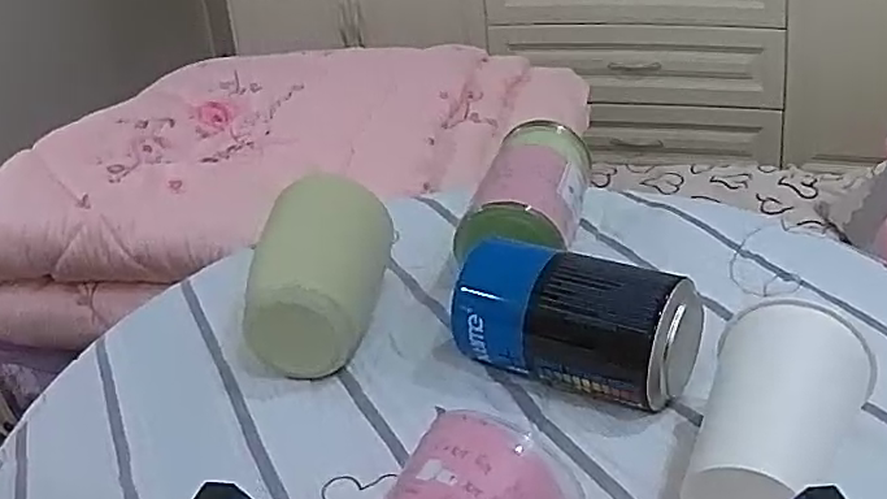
Operator: Working left-to-right across the frame, which of the green cup near (x=317, y=268) and the white paper cup near (x=792, y=385) gets handled last, the green cup near (x=317, y=268) or the white paper cup near (x=792, y=385)?
Robot: the white paper cup
Operator: If I drag the green cup near (x=317, y=268) straight toward the white paper cup near (x=792, y=385), which way does it move in the image, left or right?
Robot: right
